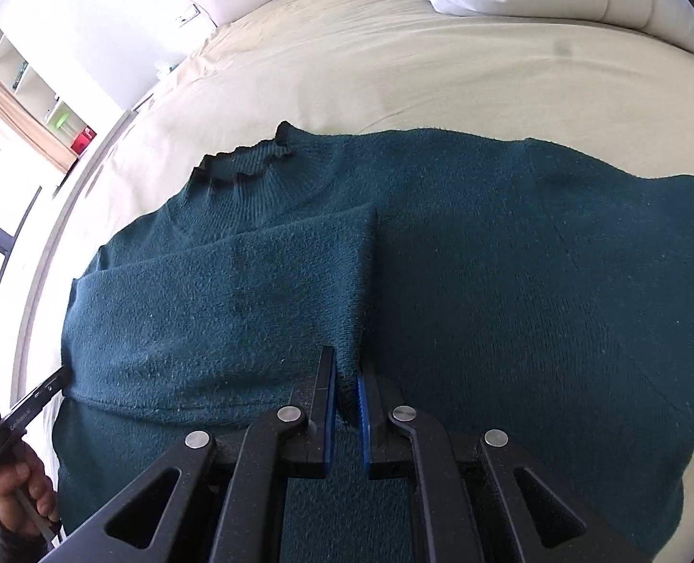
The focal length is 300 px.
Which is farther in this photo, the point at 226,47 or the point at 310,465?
the point at 226,47

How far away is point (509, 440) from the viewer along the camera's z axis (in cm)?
6.3

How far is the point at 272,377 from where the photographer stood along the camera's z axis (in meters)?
0.125

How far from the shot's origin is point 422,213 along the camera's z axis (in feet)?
0.450

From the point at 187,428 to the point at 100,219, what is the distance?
34.9 centimetres

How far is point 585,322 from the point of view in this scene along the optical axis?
91mm

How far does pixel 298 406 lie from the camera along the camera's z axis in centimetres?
8.1

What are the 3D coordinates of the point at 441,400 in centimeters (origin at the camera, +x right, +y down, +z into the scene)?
(3.6, 4.5, 10.3)

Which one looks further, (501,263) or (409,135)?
(409,135)

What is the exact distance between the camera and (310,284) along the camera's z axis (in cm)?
13.7

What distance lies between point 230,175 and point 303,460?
20.0cm

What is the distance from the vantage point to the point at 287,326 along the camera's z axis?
13.3cm

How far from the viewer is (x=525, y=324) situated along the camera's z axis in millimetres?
102

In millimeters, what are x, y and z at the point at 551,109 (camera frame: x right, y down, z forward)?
(138, -116, 139)

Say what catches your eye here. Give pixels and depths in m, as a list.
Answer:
- sweater [521, 285]: 0.108 m
- bed sheet [401, 69]: 0.203 m
- collar [248, 164]: 0.201 m

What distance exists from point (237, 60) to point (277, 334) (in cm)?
52.6

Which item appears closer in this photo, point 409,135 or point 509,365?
point 509,365
